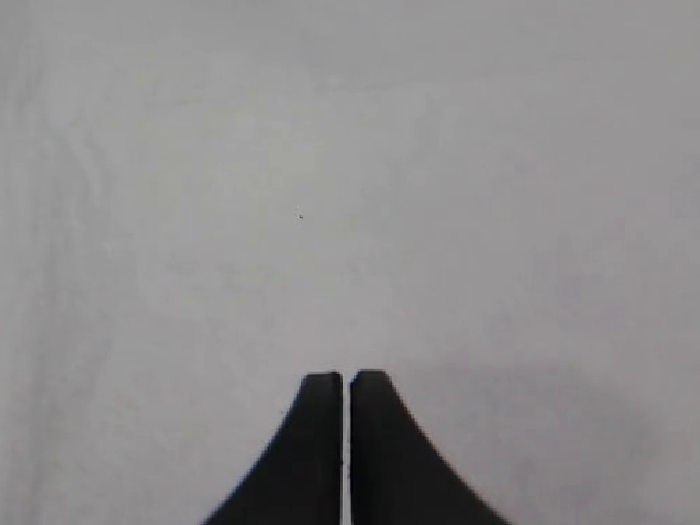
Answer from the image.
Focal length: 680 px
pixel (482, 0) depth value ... 37.8 cm
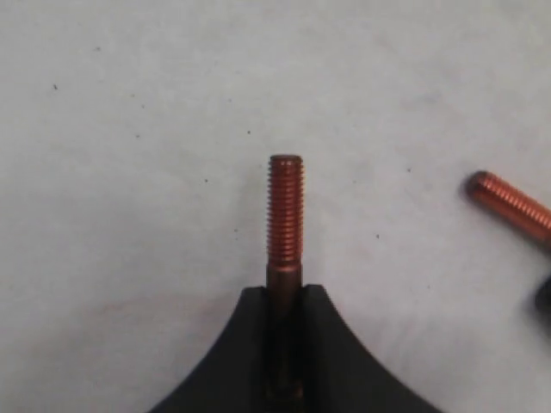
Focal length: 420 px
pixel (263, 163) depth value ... 13.9 cm
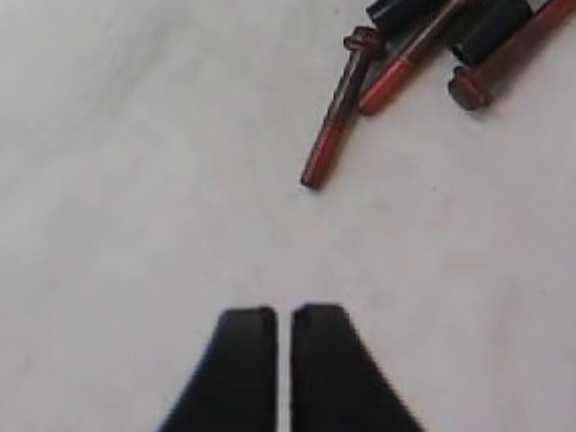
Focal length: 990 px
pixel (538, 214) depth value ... 37.6 cm
